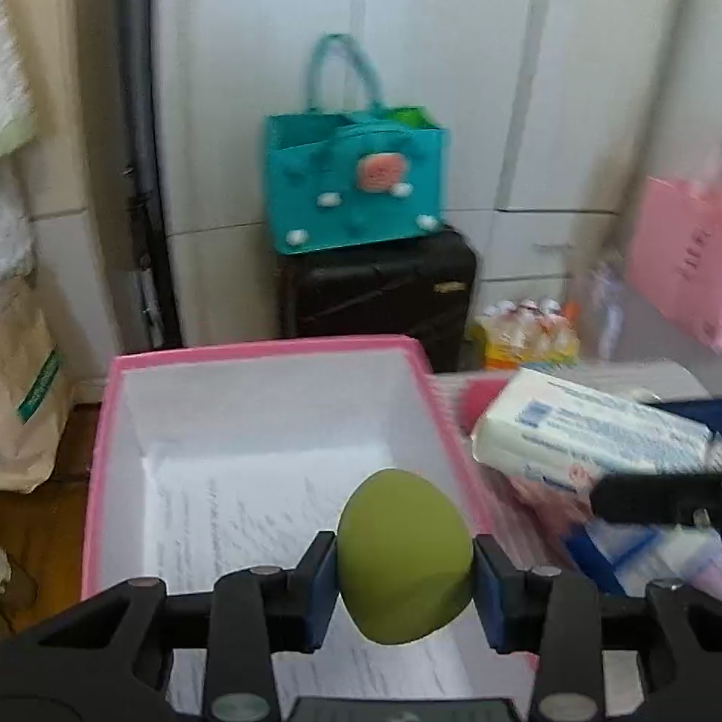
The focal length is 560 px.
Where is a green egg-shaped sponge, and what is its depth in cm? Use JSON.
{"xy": [403, 558], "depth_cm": 13.6}
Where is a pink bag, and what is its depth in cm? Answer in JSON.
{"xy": [693, 270], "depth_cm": 97.3}
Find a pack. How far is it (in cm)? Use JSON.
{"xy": [585, 431], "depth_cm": 18.2}
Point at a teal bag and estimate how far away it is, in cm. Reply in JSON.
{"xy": [357, 176], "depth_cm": 82.2}
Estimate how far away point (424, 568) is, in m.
0.135
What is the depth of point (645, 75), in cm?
100.2
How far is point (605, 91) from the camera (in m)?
1.014
